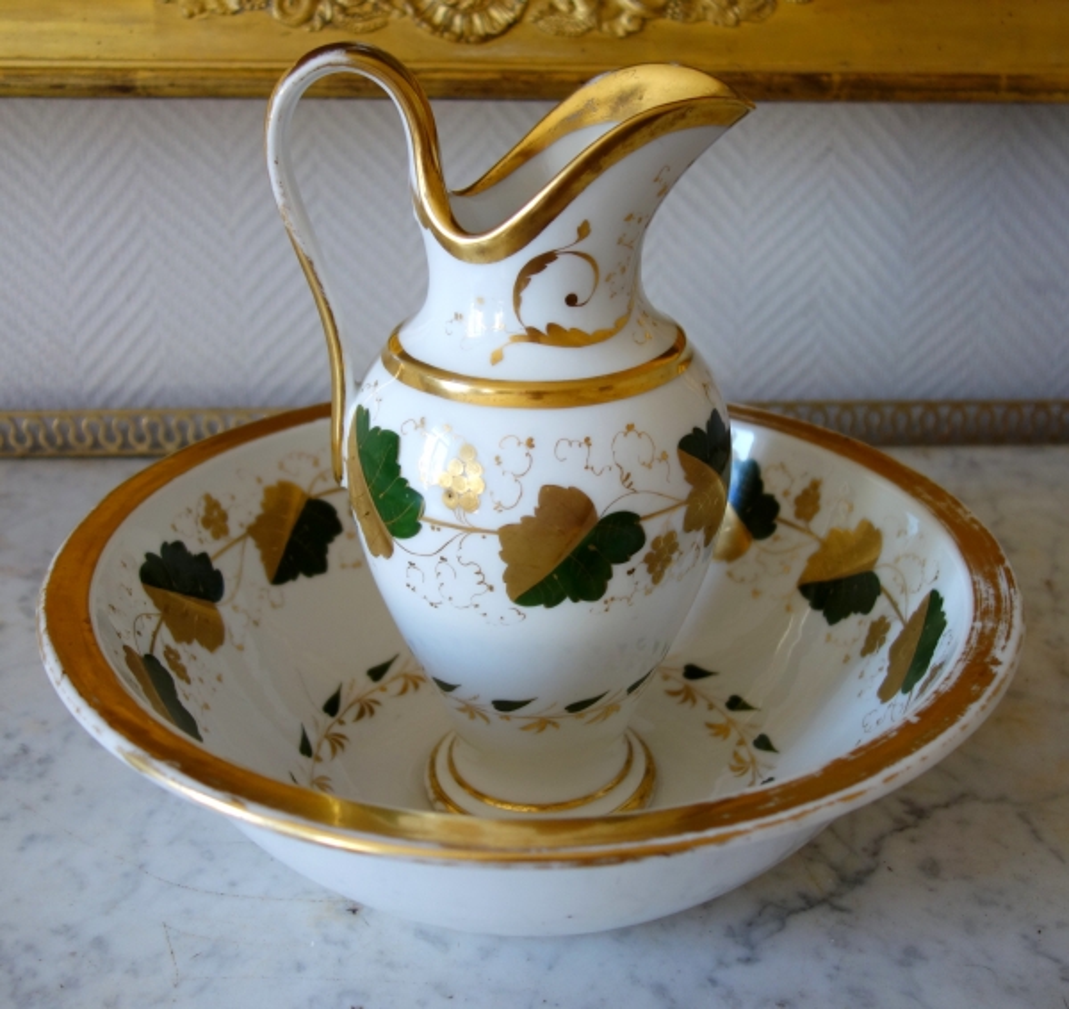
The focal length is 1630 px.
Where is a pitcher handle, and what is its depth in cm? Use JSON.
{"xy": [291, 193], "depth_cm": 59.5}
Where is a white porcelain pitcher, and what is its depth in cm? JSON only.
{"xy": [535, 435], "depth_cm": 55.7}
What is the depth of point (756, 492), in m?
0.780
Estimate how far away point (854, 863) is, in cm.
60.2
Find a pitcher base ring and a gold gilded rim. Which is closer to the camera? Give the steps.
Pitcher base ring: pixel (588, 804), depth ≈ 65.8 cm
Gold gilded rim: pixel (524, 833), depth ≈ 48.5 cm
Comparison: 48.5 < 65.8
Closer to the camera: gold gilded rim
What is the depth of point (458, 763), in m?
0.673
